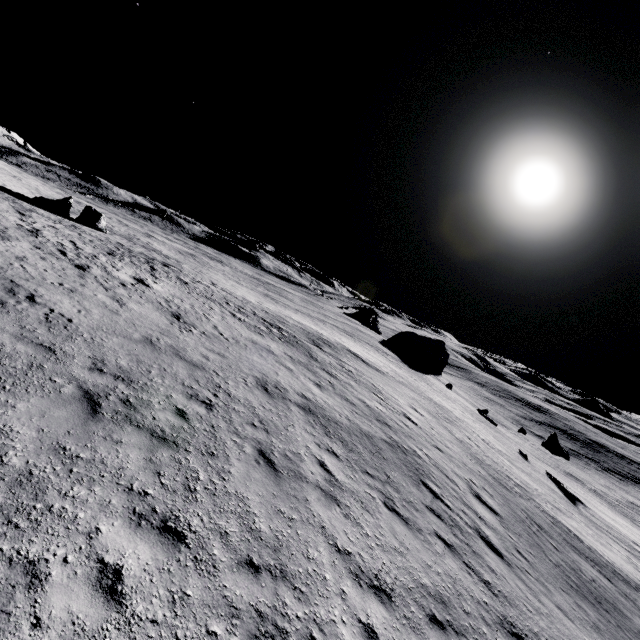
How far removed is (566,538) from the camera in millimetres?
14742

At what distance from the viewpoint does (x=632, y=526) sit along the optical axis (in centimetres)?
3578

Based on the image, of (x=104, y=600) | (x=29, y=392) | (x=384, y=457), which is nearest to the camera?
(x=104, y=600)

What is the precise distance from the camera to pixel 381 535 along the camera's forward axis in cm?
773

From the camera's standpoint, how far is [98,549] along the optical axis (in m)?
4.28

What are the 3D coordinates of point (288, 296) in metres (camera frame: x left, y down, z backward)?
(7.15, -5.33, -72.62)

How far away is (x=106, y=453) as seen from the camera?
5777mm

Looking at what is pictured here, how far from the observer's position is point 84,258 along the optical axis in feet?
54.5

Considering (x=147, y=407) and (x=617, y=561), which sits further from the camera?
(x=617, y=561)

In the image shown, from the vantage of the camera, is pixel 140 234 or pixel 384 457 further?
pixel 140 234

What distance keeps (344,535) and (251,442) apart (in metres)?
3.07

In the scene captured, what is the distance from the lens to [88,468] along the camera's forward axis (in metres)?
5.33

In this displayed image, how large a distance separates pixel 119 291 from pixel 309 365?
997 cm

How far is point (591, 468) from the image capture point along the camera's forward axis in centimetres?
6075

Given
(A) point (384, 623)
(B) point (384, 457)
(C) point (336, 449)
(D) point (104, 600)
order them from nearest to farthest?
(D) point (104, 600) → (A) point (384, 623) → (C) point (336, 449) → (B) point (384, 457)

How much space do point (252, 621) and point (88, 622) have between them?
203 cm

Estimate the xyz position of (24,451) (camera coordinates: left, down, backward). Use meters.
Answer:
(4.69, 2.09, -5.08)

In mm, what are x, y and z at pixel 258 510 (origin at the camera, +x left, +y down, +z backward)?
(1214, 3760, -6316)

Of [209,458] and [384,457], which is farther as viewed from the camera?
[384,457]

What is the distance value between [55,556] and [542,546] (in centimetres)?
1604

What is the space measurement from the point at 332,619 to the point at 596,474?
76457mm

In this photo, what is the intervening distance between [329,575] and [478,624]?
402 cm

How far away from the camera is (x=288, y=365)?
53.1ft
